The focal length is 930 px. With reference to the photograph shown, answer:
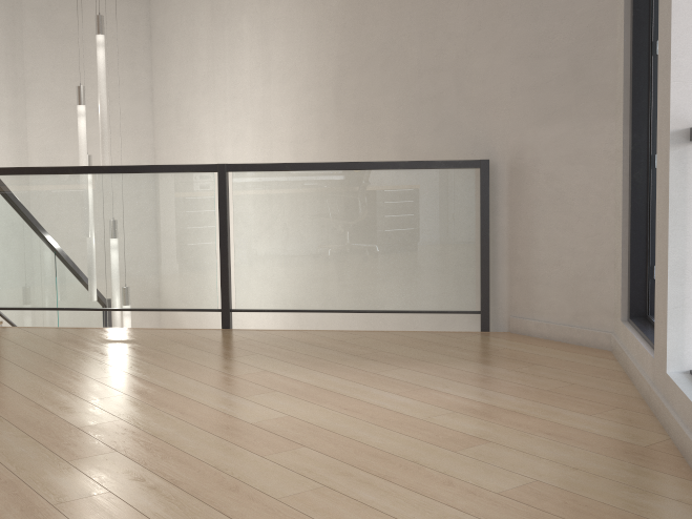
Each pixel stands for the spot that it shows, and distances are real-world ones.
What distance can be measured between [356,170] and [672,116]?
2.40 metres

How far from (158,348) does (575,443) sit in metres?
2.60

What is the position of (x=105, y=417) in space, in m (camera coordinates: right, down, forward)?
(-0.95, 0.63, 3.70)

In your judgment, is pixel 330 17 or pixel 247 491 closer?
pixel 247 491

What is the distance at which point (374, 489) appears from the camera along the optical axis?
2846mm

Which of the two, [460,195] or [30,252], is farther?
[30,252]

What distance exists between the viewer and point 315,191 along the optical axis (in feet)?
18.1

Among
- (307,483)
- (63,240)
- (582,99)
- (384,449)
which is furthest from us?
(63,240)

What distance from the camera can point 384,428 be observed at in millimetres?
3498

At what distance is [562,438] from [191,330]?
2878mm

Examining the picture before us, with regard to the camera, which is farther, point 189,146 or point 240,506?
point 189,146

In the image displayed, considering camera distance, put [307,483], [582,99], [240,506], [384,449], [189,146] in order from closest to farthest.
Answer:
1. [240,506]
2. [307,483]
3. [384,449]
4. [582,99]
5. [189,146]

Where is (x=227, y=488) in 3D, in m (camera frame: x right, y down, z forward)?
(-0.36, 0.70, 2.88)

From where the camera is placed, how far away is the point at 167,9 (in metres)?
8.62

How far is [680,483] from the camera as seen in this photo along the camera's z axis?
9.35 ft

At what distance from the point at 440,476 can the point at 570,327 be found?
7.56ft

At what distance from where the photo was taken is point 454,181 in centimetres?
541

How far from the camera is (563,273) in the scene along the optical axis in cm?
507

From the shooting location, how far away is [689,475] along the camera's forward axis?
292 centimetres

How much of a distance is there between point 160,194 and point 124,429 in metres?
2.39

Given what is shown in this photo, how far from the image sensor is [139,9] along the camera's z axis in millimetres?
8857

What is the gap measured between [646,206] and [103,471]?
2.80m

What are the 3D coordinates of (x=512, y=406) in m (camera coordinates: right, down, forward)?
(0.68, 0.59, 3.79)
